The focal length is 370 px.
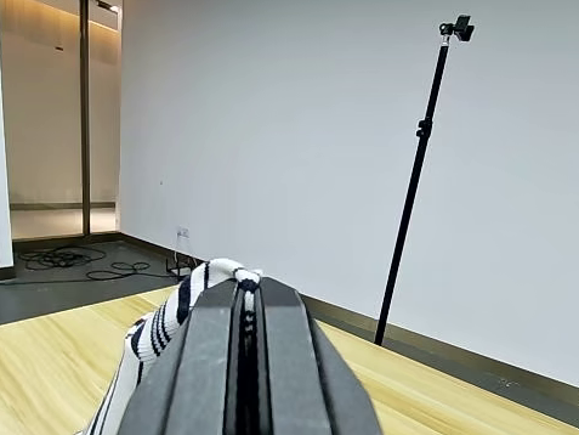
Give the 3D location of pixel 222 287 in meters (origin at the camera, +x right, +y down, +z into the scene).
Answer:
(-0.016, 0.017, 0.086)

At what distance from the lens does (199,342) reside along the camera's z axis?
0.214ft

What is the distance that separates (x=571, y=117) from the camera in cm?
169.9

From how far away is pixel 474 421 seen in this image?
2.046ft

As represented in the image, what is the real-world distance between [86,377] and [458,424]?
63.3 centimetres

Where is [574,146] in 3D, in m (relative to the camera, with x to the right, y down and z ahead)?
(1.190, -0.288, 1.700)

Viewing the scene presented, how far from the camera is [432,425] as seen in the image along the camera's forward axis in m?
0.592

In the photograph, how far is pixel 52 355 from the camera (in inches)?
24.34

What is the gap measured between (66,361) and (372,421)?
2.371ft

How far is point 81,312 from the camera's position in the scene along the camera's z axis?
0.788m

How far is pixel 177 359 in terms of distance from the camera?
2.43 inches

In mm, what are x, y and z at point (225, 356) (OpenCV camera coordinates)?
(-11, 25, 63)

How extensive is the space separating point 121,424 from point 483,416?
2.519 feet

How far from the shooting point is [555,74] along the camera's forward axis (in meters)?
1.715

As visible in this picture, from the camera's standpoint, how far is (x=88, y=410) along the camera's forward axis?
19.77 inches
